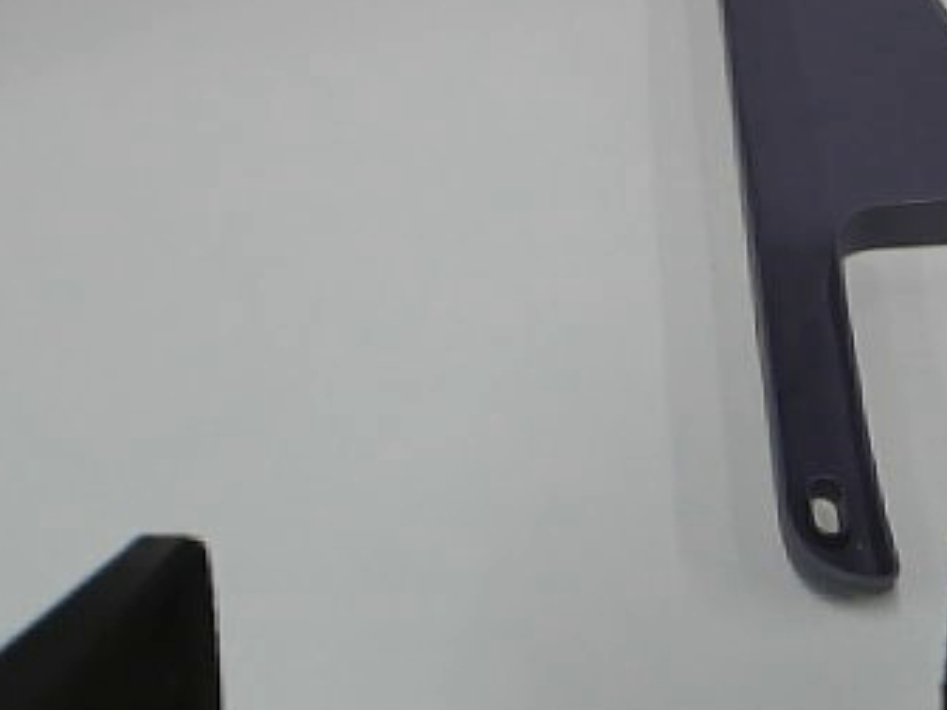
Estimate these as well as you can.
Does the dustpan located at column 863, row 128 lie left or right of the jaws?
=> right
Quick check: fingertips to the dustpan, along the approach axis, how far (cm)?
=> 37
